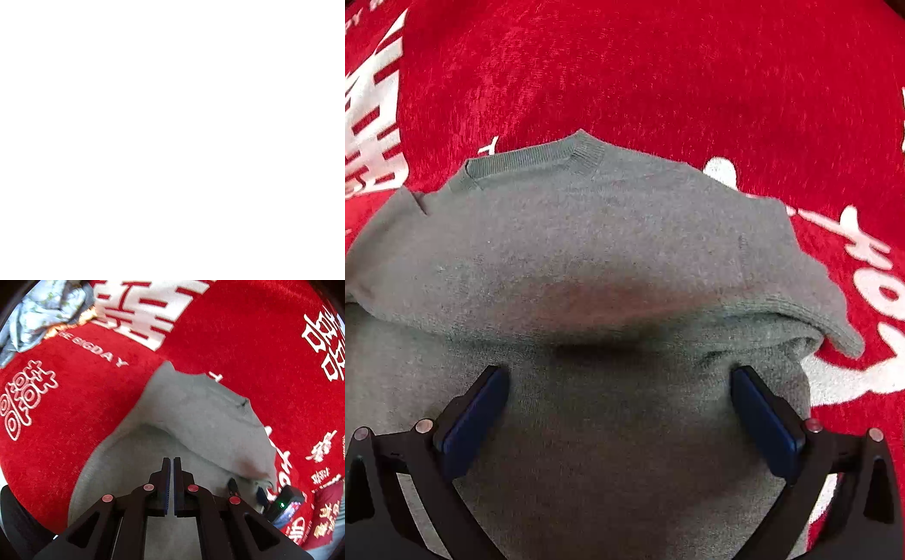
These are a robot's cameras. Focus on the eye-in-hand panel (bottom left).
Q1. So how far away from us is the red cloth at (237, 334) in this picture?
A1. It's about 9.6 inches away.

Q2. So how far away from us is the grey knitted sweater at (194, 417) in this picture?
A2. It's about 11.0 inches away.

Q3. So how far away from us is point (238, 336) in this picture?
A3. It's about 9.7 inches away.

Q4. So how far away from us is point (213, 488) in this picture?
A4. It's about 8.8 inches away.

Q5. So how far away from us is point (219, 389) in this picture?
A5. It's about 13.6 inches away.

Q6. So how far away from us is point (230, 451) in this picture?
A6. It's about 10.2 inches away.

